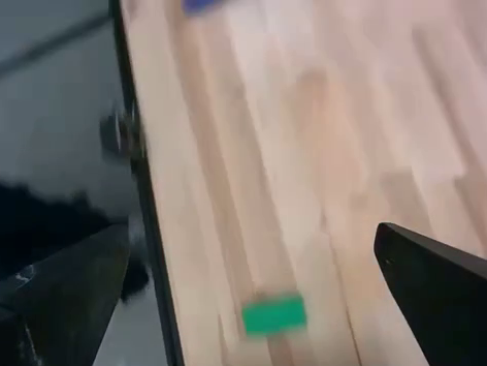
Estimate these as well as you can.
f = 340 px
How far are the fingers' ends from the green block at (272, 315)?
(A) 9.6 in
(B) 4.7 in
(A)
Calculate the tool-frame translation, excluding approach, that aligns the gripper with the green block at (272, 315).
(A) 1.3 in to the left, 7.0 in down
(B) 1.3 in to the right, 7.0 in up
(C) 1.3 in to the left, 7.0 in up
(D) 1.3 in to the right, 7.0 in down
(D)
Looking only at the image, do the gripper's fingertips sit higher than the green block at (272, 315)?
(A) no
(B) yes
(B)
